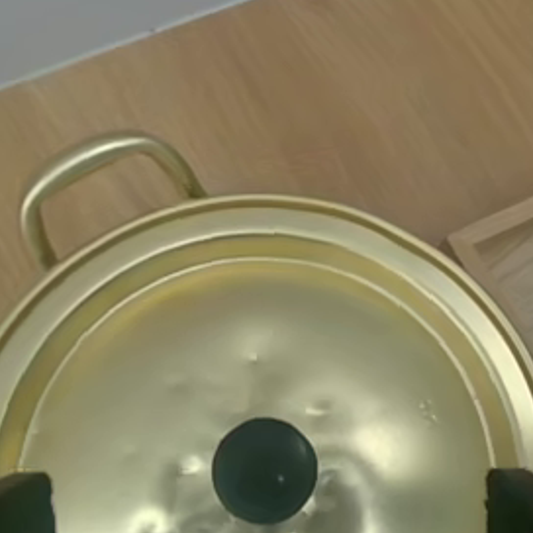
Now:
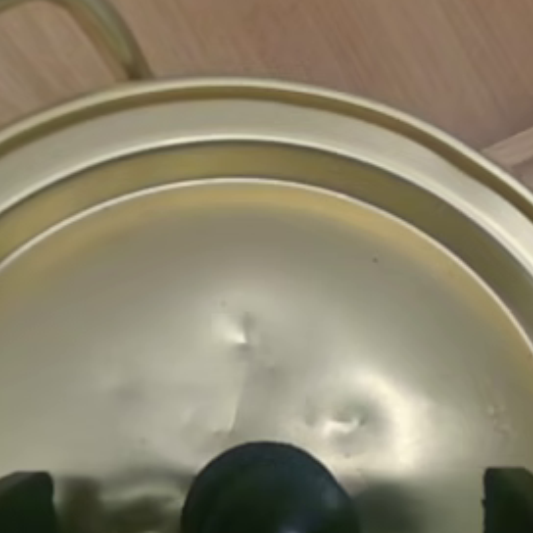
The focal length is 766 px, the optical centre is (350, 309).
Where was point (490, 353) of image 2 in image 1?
[425, 369]
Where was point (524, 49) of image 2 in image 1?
[494, 157]
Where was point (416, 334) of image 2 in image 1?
[372, 355]
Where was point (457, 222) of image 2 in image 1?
[402, 282]
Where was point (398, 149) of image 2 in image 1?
[361, 235]
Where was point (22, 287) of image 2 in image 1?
[120, 327]
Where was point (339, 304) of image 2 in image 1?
[320, 336]
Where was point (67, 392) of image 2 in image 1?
[145, 391]
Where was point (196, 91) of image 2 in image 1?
[229, 203]
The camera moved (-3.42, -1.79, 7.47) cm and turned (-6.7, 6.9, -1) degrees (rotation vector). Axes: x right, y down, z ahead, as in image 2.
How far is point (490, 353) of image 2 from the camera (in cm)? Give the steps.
Same point in image 1: (425, 369)
Lens distortion: small
Without the rotation = (425, 369) rotated by (6.7, -6.9, 1) degrees = (332, 280)
Parallax in x = 332 − 490 = -158 px
Pixels from centre = 332 − 350 = -18 px
Depth = (focal length × move right − pixels from centre × move ahead) ÷ parallax = (766 × (-3.42) − (-18) × 7.47) ÷ (-158) = (-2619.72 − (-134.46)) ÷ (-158) = -2485.26 ÷ (-158) = 15.7 cm
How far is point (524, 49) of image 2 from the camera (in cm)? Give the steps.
Same point in image 1: (494, 157)
Lens distortion: small
Without the rotation = (494, 157) rotated by (6.7, -6.9, 1) degrees = (406, 66)
Parallax in x = 406 − 524 = -118 px
Pixels from centre = 406 − 350 = 56 px
Depth = (focal length × move right − pixels from centre × move ahead) ÷ parallax = (766 × (-3.42) − 56 × 7.47) ÷ (-118) = (-2619.72 − 418.32) ÷ (-118) = -3038.04 ÷ (-118) = 25.7 cm
